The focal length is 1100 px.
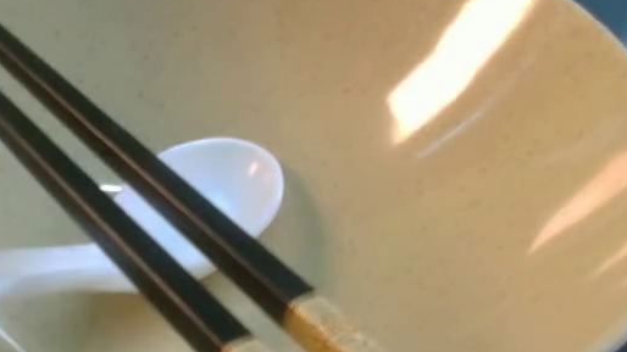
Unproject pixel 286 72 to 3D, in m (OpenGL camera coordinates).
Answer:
(-0.008, 0.029, -0.314)

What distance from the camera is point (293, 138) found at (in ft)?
1.01

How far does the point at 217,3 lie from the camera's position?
0.32 m

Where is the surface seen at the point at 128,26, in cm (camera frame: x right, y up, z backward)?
(-5.2, 4.2, -31.1)

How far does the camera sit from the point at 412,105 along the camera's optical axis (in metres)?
0.30

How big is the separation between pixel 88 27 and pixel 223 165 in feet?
0.18

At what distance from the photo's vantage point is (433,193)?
0.921 ft

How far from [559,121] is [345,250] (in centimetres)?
6.1

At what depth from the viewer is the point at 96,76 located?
30.8cm

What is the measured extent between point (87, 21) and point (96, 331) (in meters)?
0.10

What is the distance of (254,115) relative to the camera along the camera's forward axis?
31.3 cm

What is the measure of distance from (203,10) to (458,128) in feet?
0.27

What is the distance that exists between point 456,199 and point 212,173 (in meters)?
0.06

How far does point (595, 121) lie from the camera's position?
251mm

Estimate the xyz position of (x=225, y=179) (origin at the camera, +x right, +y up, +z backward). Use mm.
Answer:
(-23, -1, -290)

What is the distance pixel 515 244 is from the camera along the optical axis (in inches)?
9.90

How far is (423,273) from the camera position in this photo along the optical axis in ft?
0.87

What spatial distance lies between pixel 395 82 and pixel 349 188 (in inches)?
1.21
